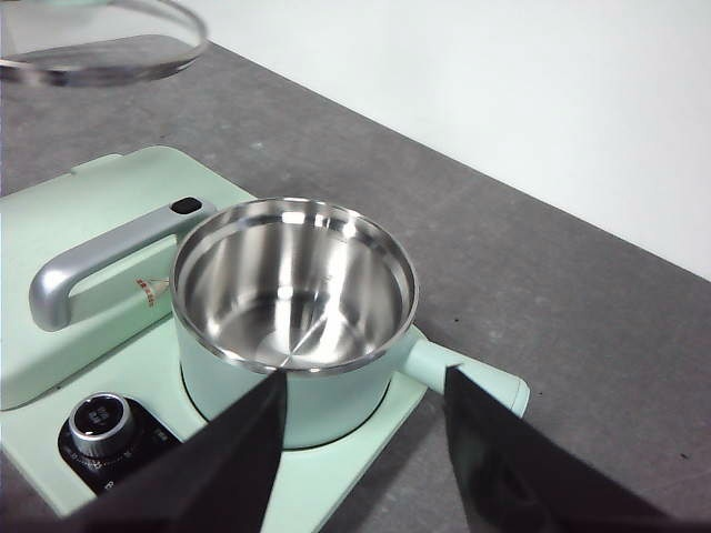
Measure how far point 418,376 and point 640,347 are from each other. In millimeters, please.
325 millimeters

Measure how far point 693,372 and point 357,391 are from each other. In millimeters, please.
398 millimeters

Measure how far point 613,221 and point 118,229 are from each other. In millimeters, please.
597 millimeters

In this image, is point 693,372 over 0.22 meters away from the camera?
yes

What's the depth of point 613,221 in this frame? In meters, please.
0.669 meters

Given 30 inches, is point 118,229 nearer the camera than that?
yes

